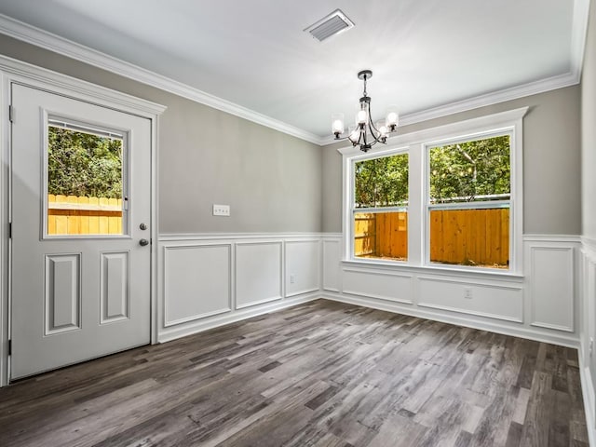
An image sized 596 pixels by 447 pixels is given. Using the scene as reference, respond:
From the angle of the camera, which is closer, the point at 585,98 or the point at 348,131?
the point at 585,98

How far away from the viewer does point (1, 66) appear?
2115mm

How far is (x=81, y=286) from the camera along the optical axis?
2.49m

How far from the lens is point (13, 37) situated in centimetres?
220

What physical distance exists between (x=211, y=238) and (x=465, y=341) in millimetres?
2801

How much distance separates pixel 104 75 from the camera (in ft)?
8.68

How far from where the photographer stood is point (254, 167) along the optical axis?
12.8 ft

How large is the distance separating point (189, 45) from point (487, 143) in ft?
10.5

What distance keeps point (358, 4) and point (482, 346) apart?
9.97 feet

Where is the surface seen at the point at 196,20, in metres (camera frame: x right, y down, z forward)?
(-0.70, -1.42, 2.15)

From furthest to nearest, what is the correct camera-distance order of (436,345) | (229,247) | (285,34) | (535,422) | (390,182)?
(390,182) > (229,247) > (436,345) > (285,34) > (535,422)

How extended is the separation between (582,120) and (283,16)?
8.78 ft

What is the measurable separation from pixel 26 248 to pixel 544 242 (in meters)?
4.48

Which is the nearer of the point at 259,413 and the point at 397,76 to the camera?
the point at 259,413

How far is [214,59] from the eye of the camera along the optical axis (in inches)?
104

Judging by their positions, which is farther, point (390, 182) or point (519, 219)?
point (390, 182)

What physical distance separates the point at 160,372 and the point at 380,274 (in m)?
2.92

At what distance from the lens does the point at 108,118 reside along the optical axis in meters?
2.65

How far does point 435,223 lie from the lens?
388cm

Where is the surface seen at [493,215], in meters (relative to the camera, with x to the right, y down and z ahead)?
(2.18, -0.09, 3.44)

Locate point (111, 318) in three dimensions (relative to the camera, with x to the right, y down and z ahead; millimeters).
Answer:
(-1617, 818, 2668)

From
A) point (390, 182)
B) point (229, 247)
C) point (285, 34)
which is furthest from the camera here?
point (390, 182)

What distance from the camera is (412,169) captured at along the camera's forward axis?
13.0 feet
